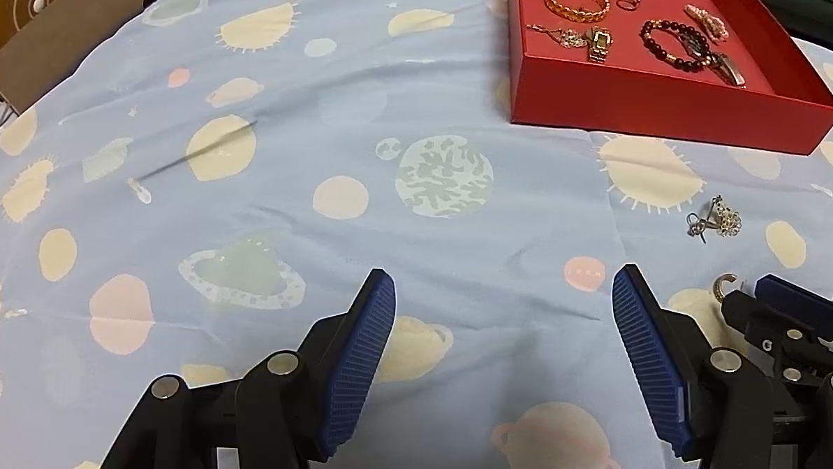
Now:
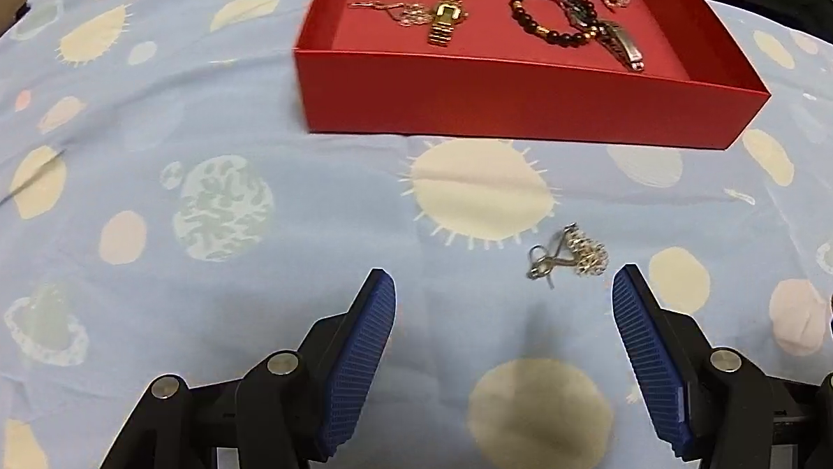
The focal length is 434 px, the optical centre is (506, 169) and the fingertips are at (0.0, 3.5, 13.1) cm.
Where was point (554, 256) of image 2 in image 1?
[705, 220]
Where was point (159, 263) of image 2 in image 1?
[384, 219]
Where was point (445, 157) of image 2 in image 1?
[622, 146]
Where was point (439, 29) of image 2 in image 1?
[598, 52]
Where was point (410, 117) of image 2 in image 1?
[591, 115]
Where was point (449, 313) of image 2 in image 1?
[639, 258]
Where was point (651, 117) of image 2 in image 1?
[760, 125]
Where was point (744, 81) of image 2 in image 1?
[822, 99]
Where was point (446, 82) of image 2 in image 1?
[619, 88]
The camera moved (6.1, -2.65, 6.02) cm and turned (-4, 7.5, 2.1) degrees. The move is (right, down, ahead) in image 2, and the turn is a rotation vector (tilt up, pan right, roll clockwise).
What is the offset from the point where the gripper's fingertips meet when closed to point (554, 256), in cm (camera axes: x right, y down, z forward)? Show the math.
Same point in image 1: (705, 220)
Lens distortion: too large to triangulate
Depth by eye ~ 17.6 cm
Right of the camera = (x - centre x) * depth / focal length = (554 - 506) * 17.6 / 434 = 1.9 cm
Down from the camera = (y - centre y) * depth / focal length = (256 - 169) * 17.6 / 434 = 3.5 cm
From the fingertips = (right, down, depth) - fingertips = (1.9, 3.5, 17.6) - (0.0, 3.5, 13.1) = (1.9, 0.0, 4.5) cm
Between the fingers? no
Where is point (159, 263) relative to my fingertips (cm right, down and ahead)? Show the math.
Same point in image 1: (384, 219)
Lens distortion: too large to triangulate
Depth by eye ~ 13.4 cm
Right of the camera ~ -14.4 cm
Down from the camera ~ 3.9 cm
From the fingertips = (right, down, depth) - fingertips = (-14.4, 3.9, 13.4) - (0.0, 3.5, 13.1) = (-14.4, 0.4, 0.3) cm
Between the fingers? no
